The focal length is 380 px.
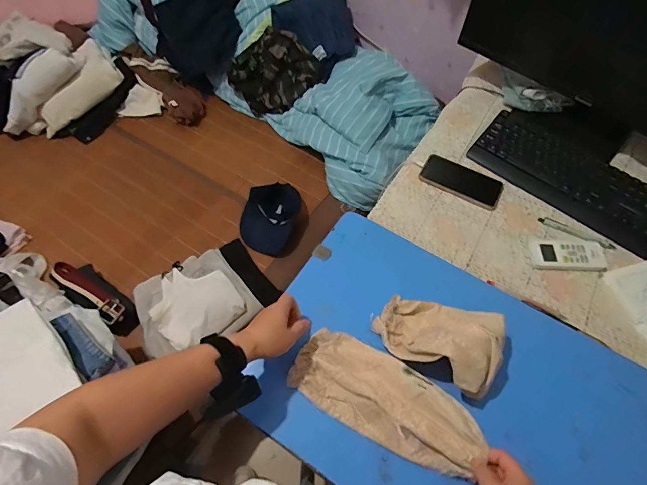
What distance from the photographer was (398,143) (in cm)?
119.0

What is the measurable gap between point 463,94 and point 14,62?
54.41 inches

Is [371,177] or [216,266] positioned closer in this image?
[216,266]

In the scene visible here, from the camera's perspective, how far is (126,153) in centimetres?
127.2

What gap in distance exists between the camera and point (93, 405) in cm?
34.1

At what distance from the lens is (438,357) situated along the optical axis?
20.36 inches

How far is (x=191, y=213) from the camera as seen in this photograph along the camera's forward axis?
1.138m

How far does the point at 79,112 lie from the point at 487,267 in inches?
53.33

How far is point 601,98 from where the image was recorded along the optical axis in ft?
2.728

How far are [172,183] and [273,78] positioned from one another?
18.88 inches

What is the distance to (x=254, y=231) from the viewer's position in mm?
1079

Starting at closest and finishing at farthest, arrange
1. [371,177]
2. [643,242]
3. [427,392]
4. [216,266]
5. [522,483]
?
1. [522,483]
2. [427,392]
3. [643,242]
4. [216,266]
5. [371,177]

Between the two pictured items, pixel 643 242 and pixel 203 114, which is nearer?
pixel 643 242

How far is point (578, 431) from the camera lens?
0.568 m

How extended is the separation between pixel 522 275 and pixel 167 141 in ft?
3.743

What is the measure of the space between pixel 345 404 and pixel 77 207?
975mm

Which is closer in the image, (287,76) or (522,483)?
(522,483)

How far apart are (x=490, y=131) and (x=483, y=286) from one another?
1.219 ft

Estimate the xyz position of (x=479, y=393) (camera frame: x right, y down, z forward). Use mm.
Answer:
(225, 217, 545)

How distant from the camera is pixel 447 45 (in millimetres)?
1246

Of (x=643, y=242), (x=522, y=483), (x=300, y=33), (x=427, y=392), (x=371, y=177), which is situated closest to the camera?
(x=522, y=483)

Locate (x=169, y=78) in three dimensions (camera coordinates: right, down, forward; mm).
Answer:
(-558, -596, 1376)

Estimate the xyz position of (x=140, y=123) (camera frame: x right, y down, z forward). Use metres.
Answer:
(-0.636, -0.414, 1.324)
